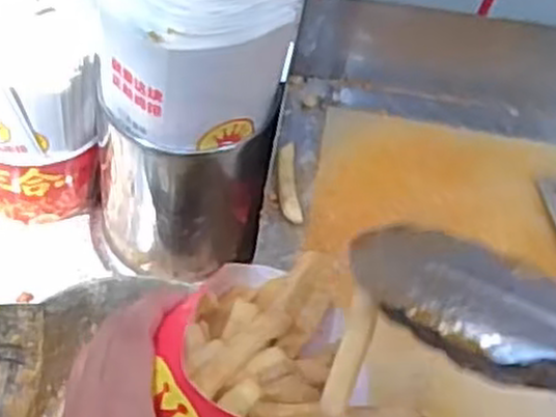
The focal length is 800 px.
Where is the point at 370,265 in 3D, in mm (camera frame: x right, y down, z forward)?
(33, 21, 328)

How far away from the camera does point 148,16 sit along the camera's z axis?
1.533ft

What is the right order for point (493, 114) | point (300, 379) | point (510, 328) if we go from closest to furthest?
point (510, 328), point (300, 379), point (493, 114)

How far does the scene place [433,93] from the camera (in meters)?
0.64

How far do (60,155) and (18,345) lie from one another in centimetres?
15.3

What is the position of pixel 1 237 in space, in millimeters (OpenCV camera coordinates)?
(-237, 26, 661)

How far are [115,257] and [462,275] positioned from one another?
0.40 meters

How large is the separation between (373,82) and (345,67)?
0.02m

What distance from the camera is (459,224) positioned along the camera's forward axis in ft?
1.88

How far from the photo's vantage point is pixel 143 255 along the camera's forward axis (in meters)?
0.65

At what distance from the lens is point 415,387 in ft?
1.60

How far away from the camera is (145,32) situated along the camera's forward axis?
0.46m

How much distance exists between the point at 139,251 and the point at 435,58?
0.873 feet

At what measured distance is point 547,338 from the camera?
11.64 inches

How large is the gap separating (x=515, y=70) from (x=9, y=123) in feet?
1.20

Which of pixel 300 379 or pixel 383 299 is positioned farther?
pixel 300 379

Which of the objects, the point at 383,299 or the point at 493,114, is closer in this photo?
the point at 383,299

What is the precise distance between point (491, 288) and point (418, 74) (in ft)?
1.16

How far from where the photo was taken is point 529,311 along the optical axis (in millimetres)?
301

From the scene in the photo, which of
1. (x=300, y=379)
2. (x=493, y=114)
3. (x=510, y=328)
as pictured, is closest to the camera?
(x=510, y=328)

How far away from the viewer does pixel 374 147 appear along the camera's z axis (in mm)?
602

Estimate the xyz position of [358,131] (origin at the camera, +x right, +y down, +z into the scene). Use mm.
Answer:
(53, -56, 609)
